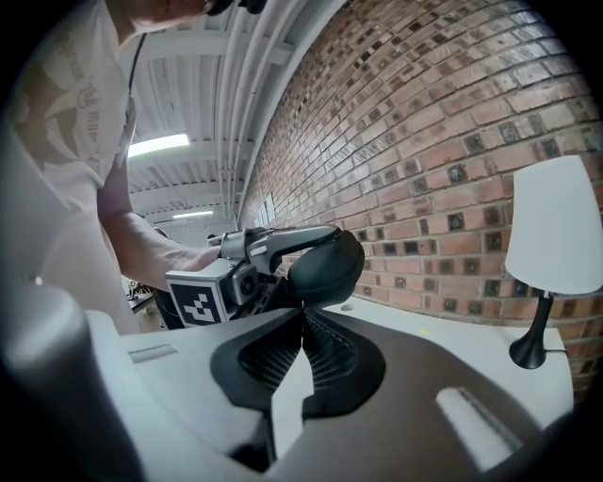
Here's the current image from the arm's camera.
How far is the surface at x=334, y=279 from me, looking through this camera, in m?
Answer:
The surface at x=334, y=279 sits about 0.125 meters away.
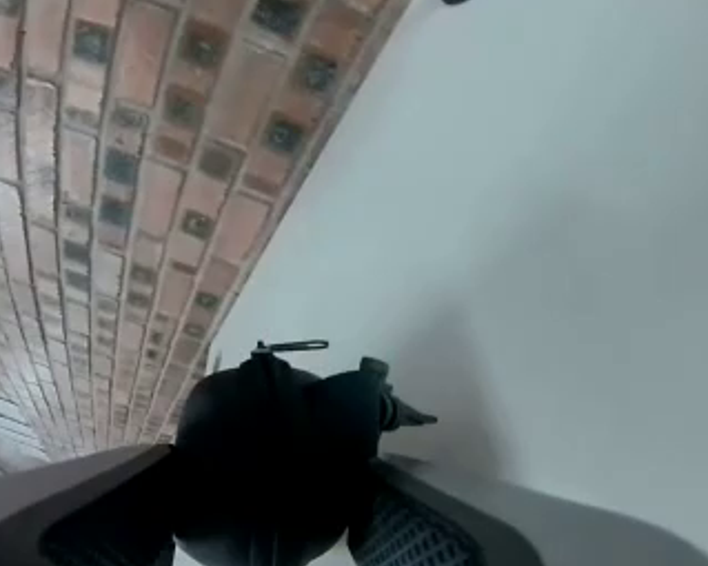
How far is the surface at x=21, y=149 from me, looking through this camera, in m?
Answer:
The surface at x=21, y=149 sits about 0.289 meters away.
